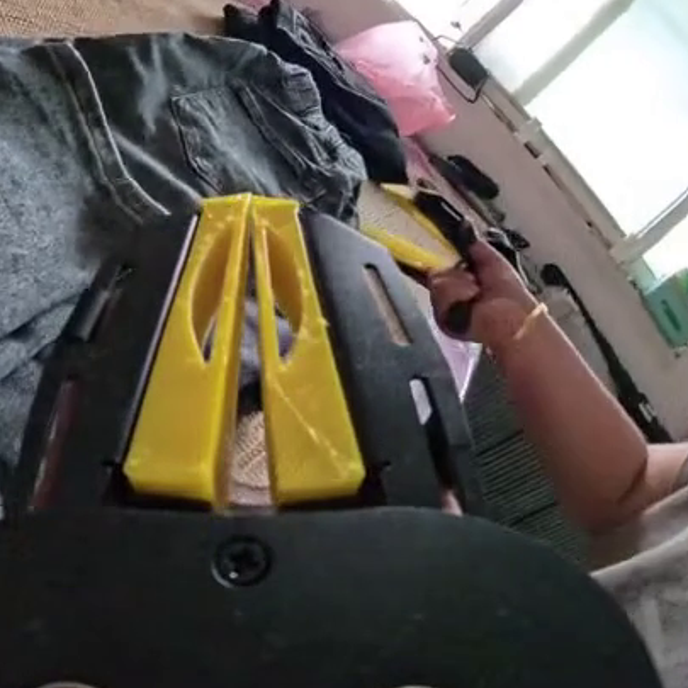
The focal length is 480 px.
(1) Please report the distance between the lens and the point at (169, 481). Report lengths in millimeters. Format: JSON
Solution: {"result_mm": 67}
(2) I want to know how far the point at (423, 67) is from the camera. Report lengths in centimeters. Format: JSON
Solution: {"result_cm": 101.1}
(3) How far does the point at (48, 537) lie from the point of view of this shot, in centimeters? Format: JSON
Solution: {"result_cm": 5.2}
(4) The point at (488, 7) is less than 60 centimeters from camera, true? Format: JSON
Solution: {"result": false}
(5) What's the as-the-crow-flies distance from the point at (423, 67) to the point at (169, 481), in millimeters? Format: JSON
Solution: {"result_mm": 1178}
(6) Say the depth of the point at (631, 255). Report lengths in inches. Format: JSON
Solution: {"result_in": 57.1}
